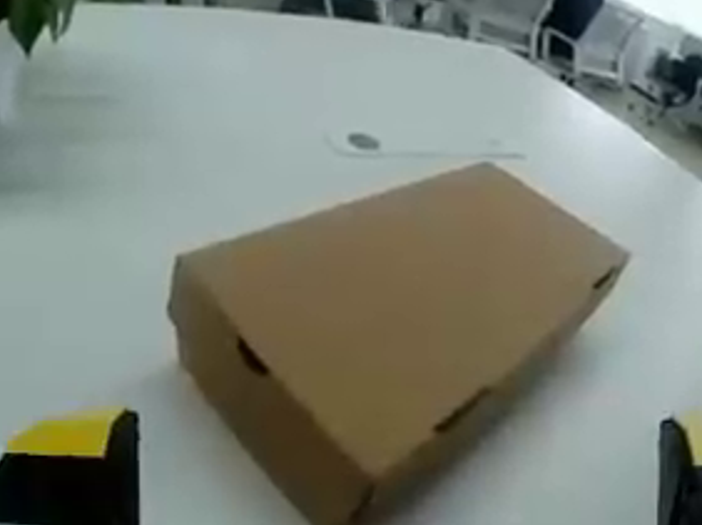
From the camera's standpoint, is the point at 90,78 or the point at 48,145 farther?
the point at 90,78

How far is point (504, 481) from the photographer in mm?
307

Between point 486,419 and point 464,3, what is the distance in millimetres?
3444

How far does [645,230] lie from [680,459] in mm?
630

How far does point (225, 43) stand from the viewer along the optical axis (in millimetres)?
819

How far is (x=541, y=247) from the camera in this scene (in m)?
0.357

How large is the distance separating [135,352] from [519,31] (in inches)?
135.60

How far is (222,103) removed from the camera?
2.089 ft

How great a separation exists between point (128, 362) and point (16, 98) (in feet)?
1.374

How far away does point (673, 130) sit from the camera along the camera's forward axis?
398.1 centimetres

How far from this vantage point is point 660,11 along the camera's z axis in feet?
14.663

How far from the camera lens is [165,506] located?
0.250 metres

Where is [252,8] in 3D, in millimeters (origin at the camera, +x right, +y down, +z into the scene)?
(-638, -1563, 2995)

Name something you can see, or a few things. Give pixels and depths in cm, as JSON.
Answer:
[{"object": "plain brown cardboard shoe box", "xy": [392, 337], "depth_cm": 26.3}]

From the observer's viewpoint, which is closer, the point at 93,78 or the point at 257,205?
the point at 257,205

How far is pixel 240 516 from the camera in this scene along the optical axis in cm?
25.8

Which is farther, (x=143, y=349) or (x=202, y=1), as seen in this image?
(x=202, y=1)

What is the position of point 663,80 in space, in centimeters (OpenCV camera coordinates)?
(290.5, -163.6, 409.3)
